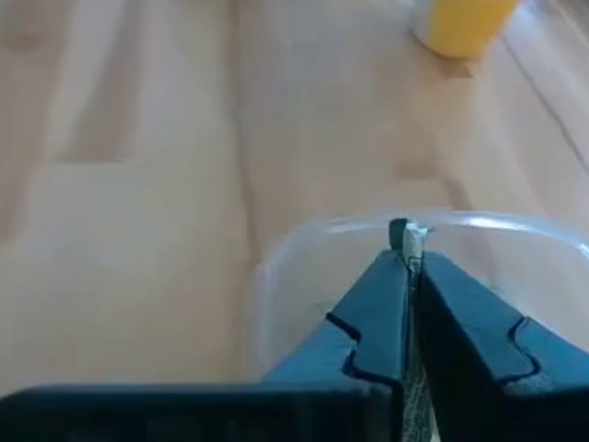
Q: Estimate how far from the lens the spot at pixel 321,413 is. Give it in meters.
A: Around 0.036 m.
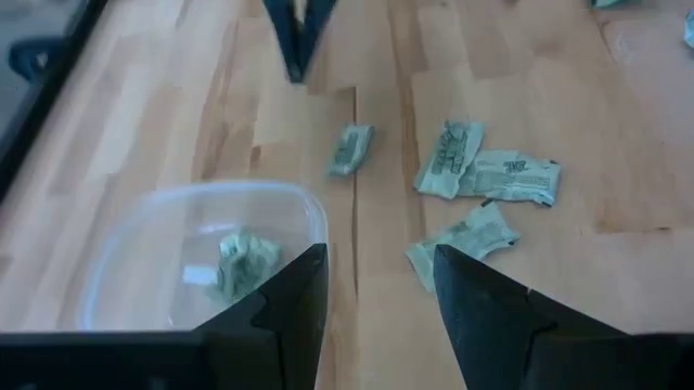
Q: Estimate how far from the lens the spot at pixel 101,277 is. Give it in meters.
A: Around 0.264 m.
